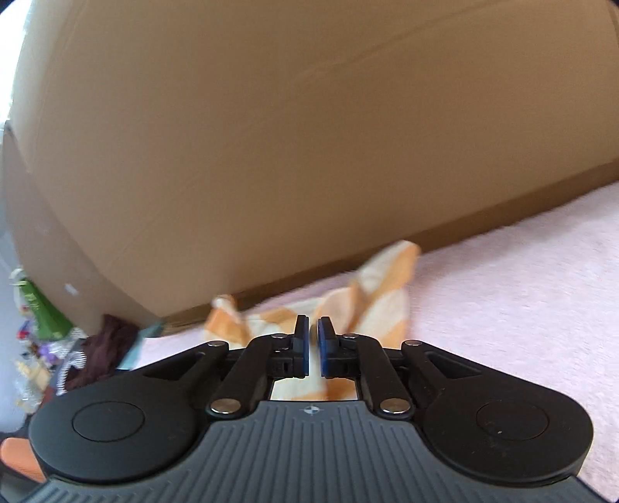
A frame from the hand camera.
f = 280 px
Distance of the surface at x=221, y=333 from the lens? Measure in mm. Return JSON.
Answer: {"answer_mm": 259}
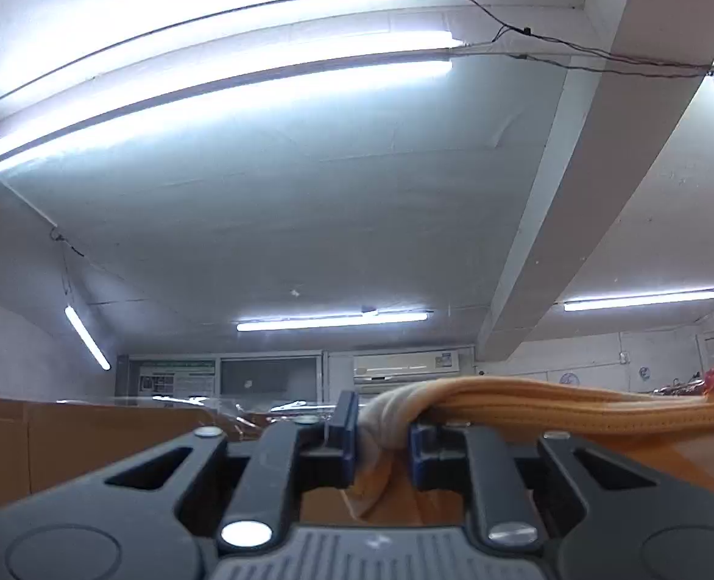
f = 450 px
Distance of the surface at x=266, y=204 from the lens? Measure in mm. Return JSON.
Answer: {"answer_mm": 1452}
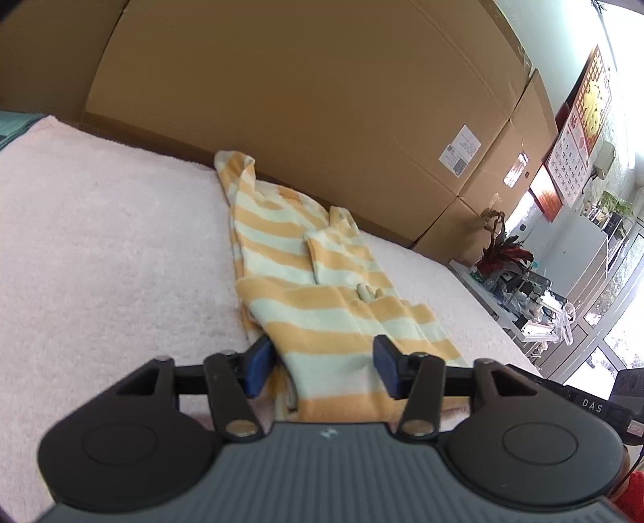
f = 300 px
Distance of the surface at x=161, y=121 from the lens? Measure in mm. Return JSON.
Answer: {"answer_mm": 310}
